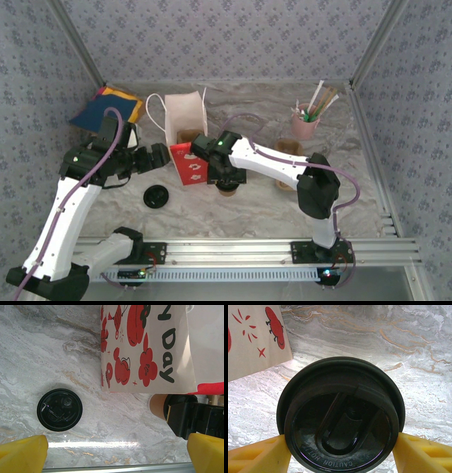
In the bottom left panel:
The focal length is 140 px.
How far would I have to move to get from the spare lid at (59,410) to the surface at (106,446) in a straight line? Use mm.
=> 148 mm
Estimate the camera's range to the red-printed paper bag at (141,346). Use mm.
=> 153 mm
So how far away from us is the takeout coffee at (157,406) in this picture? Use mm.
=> 339 mm
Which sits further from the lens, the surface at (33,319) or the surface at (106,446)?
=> the surface at (106,446)
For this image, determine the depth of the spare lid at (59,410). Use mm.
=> 308 mm
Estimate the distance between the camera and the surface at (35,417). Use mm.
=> 300 mm
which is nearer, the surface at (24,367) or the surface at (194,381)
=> the surface at (194,381)
